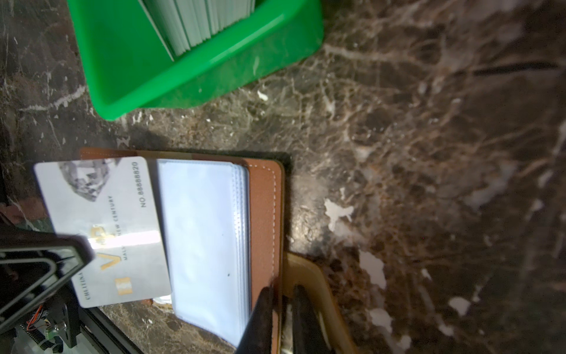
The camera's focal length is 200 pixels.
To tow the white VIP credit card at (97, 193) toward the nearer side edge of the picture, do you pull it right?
no
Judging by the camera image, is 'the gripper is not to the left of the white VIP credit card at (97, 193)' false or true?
true
